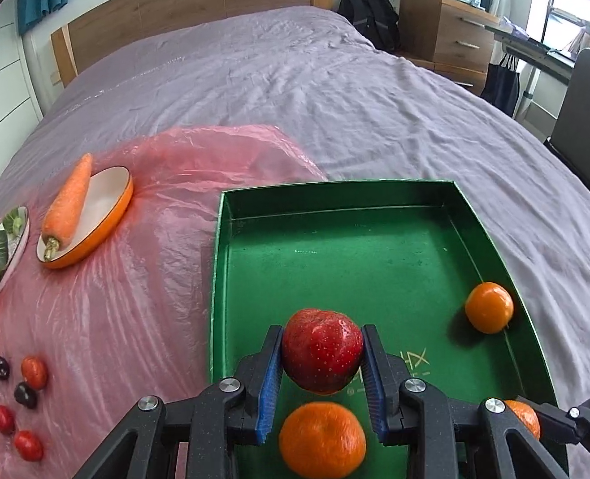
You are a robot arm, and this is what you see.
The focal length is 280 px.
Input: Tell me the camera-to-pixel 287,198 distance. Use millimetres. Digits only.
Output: 240
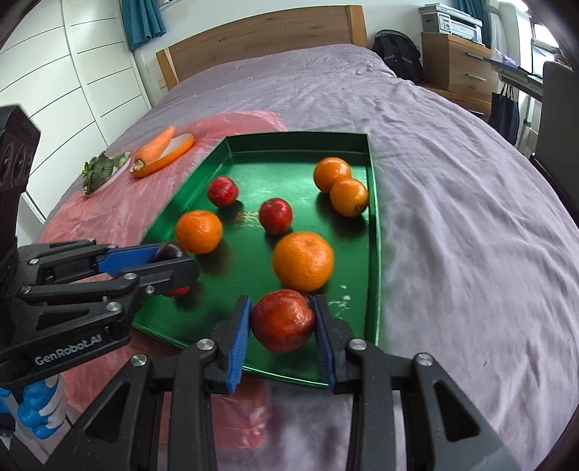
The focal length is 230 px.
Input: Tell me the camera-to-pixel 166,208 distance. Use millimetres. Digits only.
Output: 228
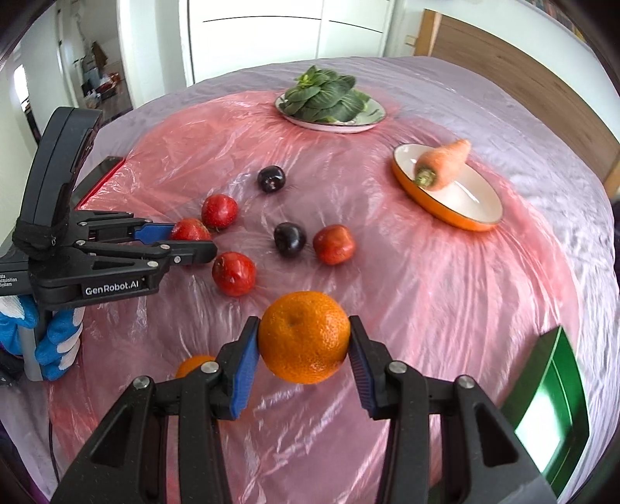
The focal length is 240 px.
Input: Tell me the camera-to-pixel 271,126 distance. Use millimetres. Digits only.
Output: 300
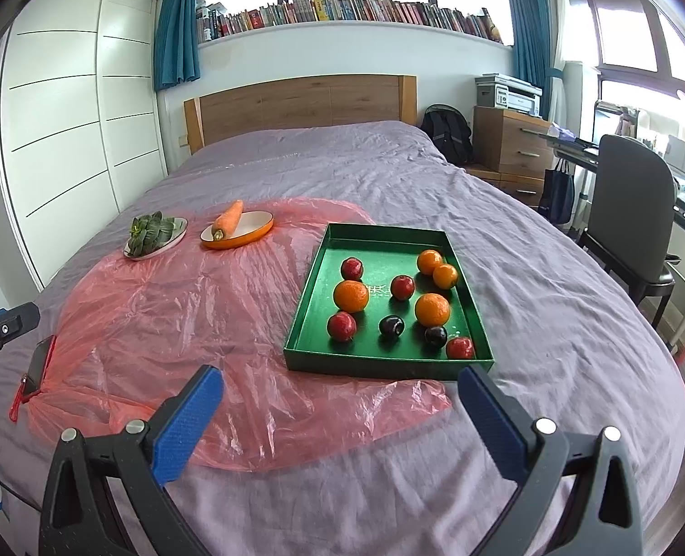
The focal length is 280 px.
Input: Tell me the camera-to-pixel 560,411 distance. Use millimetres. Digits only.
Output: 200
